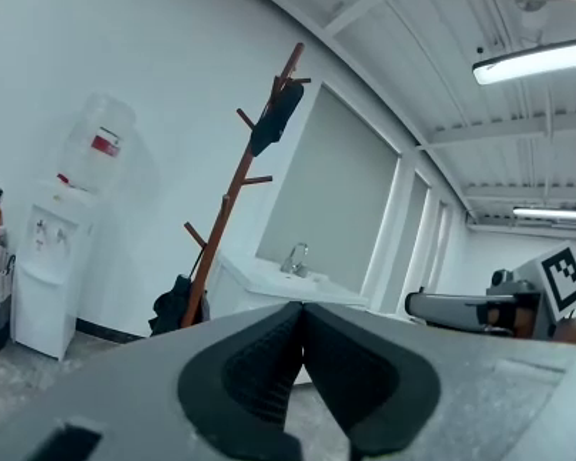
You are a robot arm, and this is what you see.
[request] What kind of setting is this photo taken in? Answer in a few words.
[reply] An indoor room with white walls
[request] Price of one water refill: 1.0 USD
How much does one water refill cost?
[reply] One water refill costs 1.0 USD.
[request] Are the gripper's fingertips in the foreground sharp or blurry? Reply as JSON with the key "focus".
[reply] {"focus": "blurry"}
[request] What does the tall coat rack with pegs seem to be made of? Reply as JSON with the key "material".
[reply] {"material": "wood"}
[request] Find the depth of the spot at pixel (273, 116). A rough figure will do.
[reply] The spot at pixel (273, 116) sits 0.6 meters from the camera.
